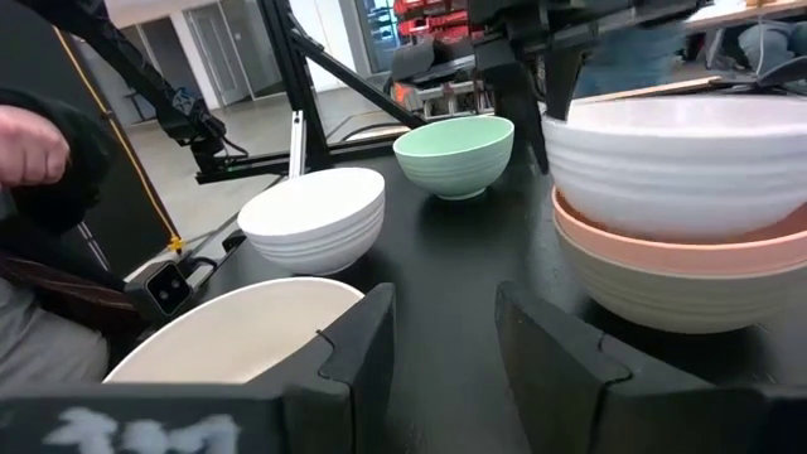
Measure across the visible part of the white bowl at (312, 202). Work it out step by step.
Physical size ~ 12.8 cm
Opposite edges: (248, 238), (384, 210)
Apparent size = sqrt((384 - 248)**2 + (238 - 210)**2) = 139 px
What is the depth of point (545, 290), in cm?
33.5
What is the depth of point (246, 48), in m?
5.097
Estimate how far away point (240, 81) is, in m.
5.256
